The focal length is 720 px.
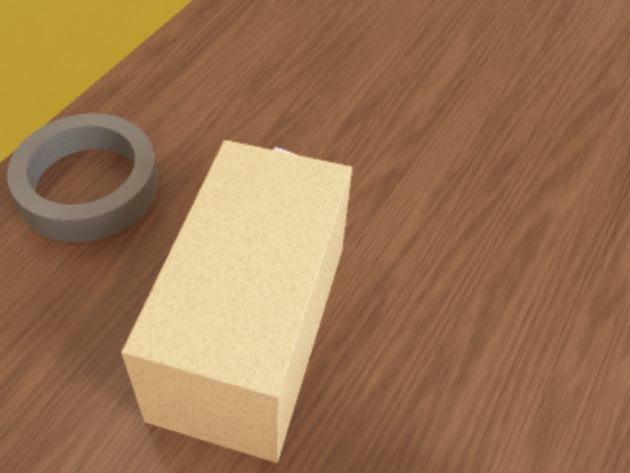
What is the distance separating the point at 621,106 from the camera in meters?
0.585

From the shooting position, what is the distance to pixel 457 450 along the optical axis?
1.334 feet

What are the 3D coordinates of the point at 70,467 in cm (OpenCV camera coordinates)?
(-13.3, 12.6, 38.7)

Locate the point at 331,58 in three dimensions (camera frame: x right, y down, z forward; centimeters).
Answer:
(1.3, -14.9, 61.0)

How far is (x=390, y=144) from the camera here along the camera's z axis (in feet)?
1.805

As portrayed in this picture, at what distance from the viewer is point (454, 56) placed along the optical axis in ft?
2.023

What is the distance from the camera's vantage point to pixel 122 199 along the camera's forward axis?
1.557 ft

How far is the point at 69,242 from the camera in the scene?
1.575 feet

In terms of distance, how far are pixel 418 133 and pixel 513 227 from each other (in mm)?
105

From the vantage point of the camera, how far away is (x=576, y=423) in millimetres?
421

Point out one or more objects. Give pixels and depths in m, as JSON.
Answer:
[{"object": "box", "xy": [240, 300], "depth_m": 0.362}]

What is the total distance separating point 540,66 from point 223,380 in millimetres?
413

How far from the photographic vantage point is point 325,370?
43.2 cm
